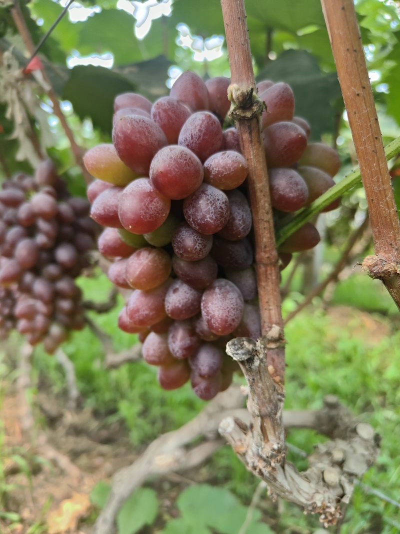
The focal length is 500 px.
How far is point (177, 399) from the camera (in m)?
0.575
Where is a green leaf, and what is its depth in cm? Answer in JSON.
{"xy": [307, 88], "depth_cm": 39.1}
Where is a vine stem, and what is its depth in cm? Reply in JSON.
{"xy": [334, 271], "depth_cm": 48.6}
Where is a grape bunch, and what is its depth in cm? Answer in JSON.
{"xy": [196, 220], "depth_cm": 25.5}
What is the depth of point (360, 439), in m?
0.343
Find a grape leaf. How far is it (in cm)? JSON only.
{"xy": [95, 93], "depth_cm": 42.6}
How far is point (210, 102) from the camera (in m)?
0.296
